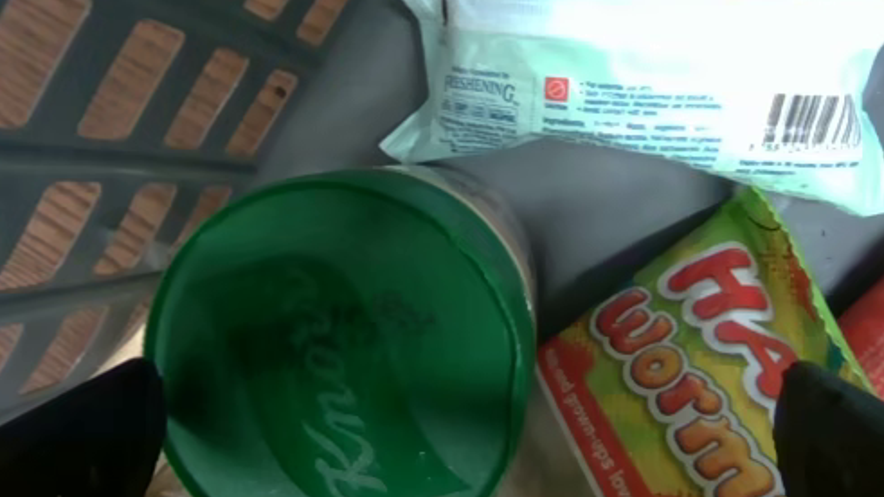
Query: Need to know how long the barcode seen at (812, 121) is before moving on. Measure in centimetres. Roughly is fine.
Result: roughly 2 cm
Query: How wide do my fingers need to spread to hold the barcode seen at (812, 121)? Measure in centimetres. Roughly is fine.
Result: roughly 1 cm
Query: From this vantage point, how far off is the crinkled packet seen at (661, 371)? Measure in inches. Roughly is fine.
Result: roughly 5 in
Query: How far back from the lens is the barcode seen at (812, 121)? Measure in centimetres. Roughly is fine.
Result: roughly 12 cm
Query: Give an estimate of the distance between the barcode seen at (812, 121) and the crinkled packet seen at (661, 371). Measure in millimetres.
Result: roughly 61 mm
